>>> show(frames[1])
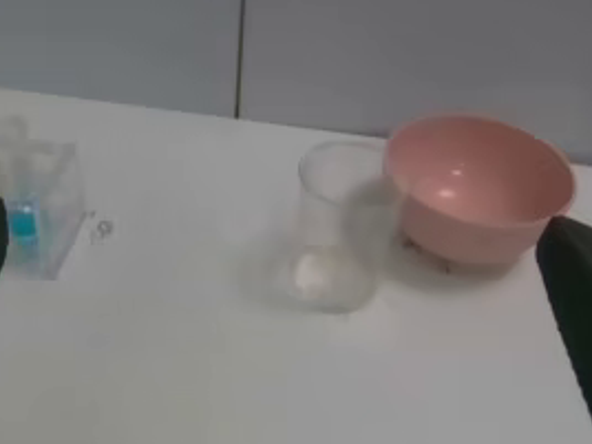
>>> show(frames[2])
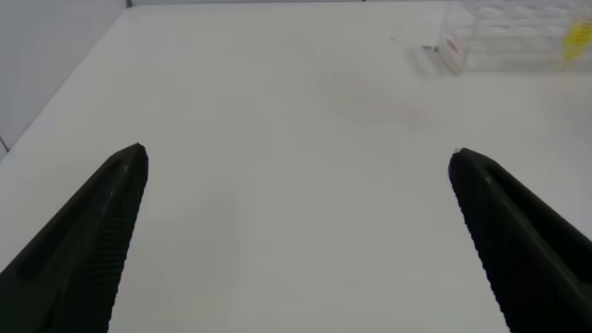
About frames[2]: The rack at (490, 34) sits 52.4 centimetres from the camera.
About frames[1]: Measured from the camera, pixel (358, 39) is 67.3 centimetres away.
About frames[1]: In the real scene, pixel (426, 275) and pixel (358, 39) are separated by 23.2 centimetres, point to point.
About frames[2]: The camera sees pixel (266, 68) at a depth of 48.4 centimetres.
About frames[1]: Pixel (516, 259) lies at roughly 58.6 centimetres from the camera.
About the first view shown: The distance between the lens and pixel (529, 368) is 52.4 centimetres.
